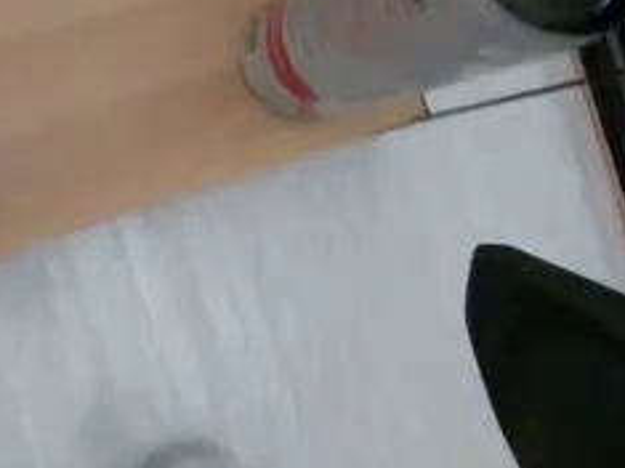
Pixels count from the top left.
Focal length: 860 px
- How much further from the lens than the spot at column 410, row 38 is the spot at column 182, row 464, in centimetres? A rough figure will do. Format: JSON
- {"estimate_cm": 12}
- How much further from the lens than the spot at column 160, row 277 is the spot at column 621, row 171, in centimetres? A rough figure will do. Format: JSON
- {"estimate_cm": 10}
- How much further from the lens than the spot at column 75, row 378 is the spot at column 541, row 118, in centimetres? A rough figure will do. Format: JSON
- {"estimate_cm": 10}
- depth from camera for the spot at column 578, row 195
Report lengths in centimetres. A rough figure will do. Format: JSON
- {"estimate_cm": 48}
